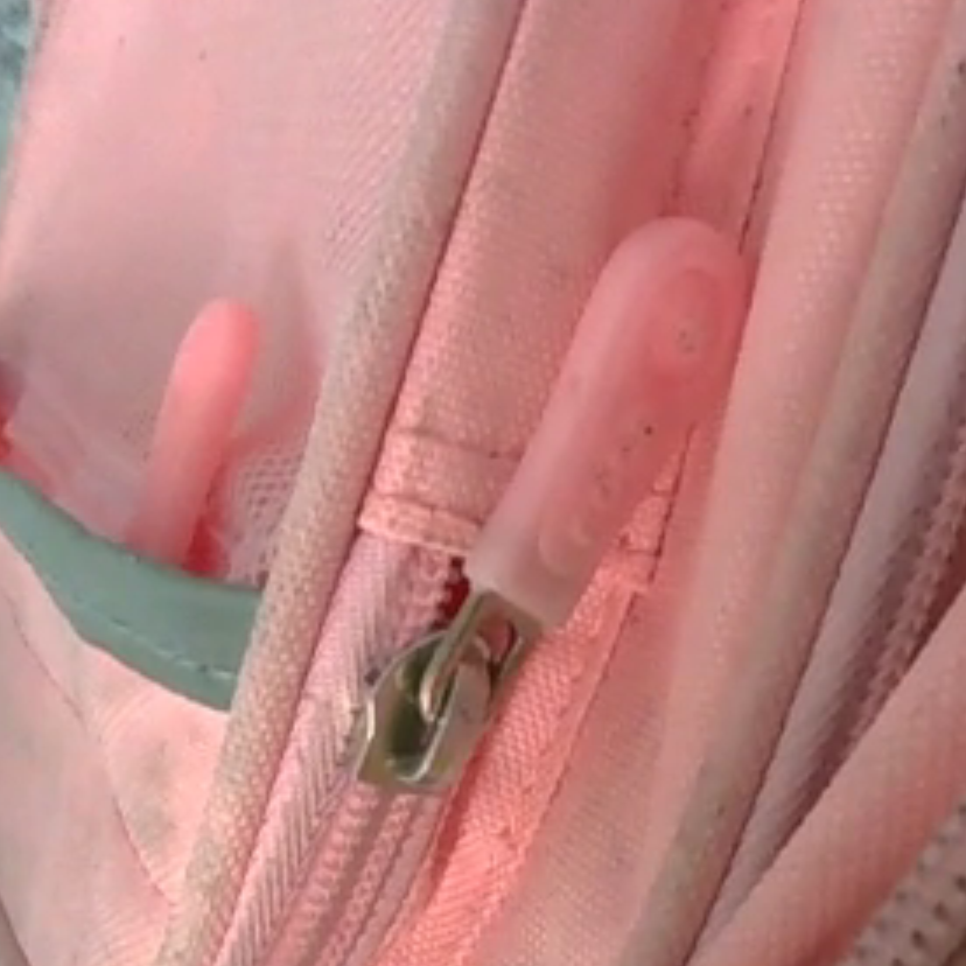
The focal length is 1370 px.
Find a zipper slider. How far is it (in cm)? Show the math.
Pixel: (652, 344)
Opposite edges: (408, 790), (717, 237)
Size in the image = √((717 − 408)² + (790 − 237)²) = 633 px
True size ≈ 5.0 cm
Distance = focal length × true size / size in the image = 1370 × 5.0 / 633 = 10.8 cm
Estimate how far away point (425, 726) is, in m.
0.11
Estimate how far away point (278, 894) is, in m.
0.12
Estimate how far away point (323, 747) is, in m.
0.11
